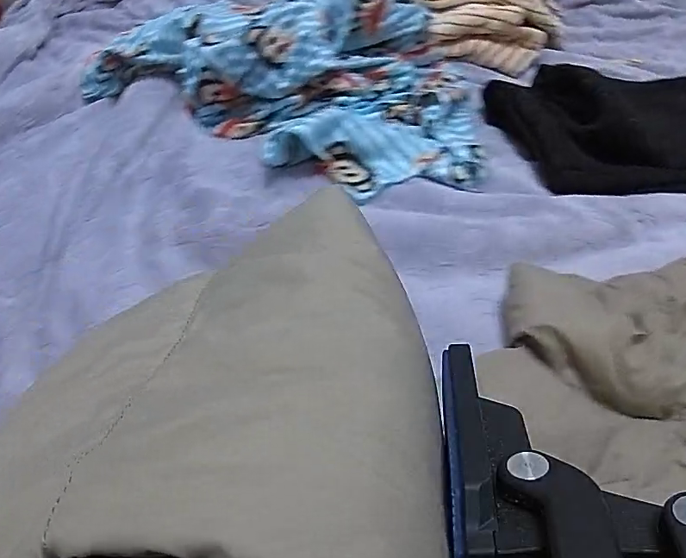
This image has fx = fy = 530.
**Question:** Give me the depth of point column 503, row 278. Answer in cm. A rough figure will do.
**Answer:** roughly 44 cm

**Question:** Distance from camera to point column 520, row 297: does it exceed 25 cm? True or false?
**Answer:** true

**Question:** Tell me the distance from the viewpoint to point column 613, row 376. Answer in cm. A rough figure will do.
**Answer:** roughly 32 cm

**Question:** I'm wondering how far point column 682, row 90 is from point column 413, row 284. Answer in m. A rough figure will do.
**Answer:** roughly 0.67 m

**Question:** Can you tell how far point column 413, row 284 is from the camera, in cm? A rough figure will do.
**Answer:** roughly 42 cm

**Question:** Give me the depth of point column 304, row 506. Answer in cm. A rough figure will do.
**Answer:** roughly 7 cm

